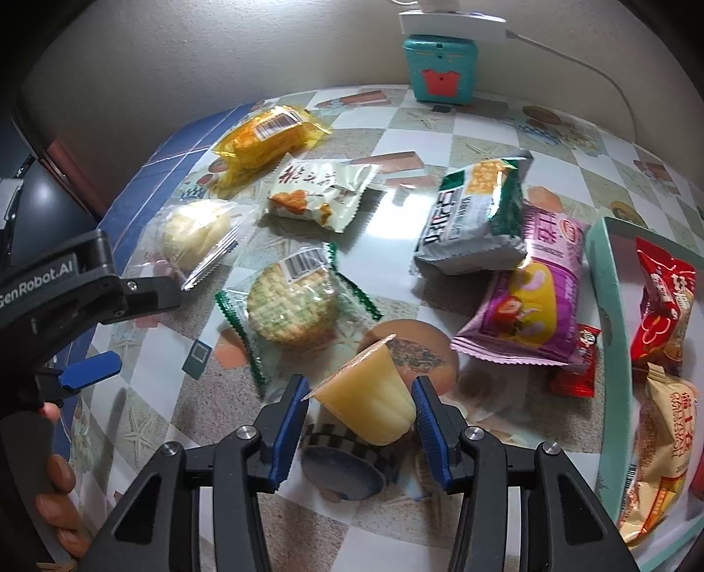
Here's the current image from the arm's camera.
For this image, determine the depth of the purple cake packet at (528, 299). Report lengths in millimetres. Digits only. 100
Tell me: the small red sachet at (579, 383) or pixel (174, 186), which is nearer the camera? small red sachet at (579, 383)
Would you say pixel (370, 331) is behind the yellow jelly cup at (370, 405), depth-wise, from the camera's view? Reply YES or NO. YES.
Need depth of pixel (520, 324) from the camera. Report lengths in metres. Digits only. 0.101
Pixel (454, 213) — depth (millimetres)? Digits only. 128
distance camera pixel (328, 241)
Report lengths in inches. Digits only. 6.9
